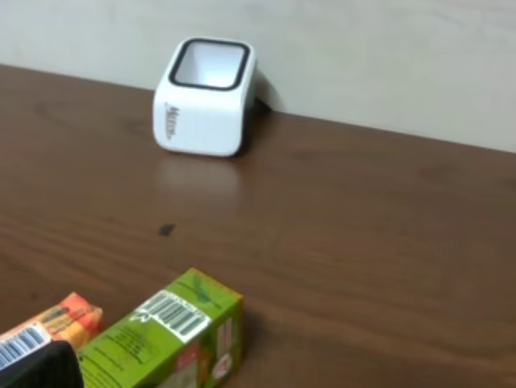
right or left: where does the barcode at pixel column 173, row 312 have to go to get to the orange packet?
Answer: left
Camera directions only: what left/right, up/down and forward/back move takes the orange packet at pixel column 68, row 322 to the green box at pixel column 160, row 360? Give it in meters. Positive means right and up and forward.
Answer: [+0.049, -0.013, -0.015]
